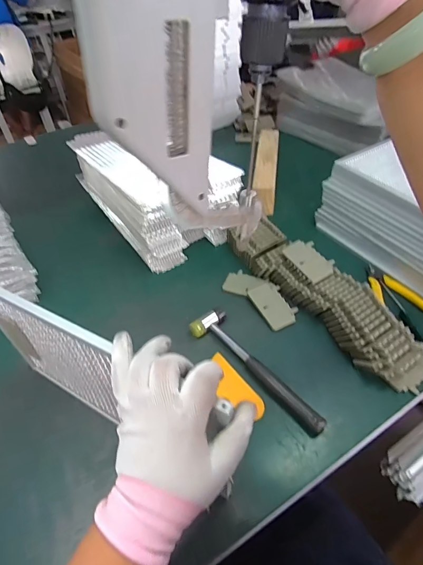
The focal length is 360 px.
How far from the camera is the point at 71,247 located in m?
0.79

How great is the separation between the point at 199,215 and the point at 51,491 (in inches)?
15.33

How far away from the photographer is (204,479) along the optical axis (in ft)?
0.88

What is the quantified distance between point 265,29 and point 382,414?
1.524 feet

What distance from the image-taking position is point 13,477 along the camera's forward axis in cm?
54.3

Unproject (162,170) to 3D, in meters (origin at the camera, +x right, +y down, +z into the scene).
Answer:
(-0.029, -0.065, 0.211)

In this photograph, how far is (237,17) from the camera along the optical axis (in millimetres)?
919

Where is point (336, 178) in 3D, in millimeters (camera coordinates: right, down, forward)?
(230, -192, 673)

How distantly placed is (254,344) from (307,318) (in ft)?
0.33

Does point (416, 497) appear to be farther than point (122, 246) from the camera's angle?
No

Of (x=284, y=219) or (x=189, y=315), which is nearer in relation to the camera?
(x=189, y=315)

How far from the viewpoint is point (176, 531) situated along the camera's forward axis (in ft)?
0.85

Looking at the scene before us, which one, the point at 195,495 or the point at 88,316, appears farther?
the point at 88,316

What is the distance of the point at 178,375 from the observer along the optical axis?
0.951 ft

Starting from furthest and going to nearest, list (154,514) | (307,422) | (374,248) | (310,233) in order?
1. (310,233)
2. (374,248)
3. (307,422)
4. (154,514)

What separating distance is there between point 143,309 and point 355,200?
0.42 m

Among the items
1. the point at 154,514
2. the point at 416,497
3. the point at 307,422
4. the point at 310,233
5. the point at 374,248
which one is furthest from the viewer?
the point at 310,233

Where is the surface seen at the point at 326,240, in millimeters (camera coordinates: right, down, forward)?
(228, -83, 725)

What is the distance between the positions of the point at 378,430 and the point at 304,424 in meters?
0.10

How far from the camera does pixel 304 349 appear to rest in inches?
21.60

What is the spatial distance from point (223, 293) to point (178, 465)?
38.9 centimetres

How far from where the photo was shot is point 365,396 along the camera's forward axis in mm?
497

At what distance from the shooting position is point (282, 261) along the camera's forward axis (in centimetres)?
61.9
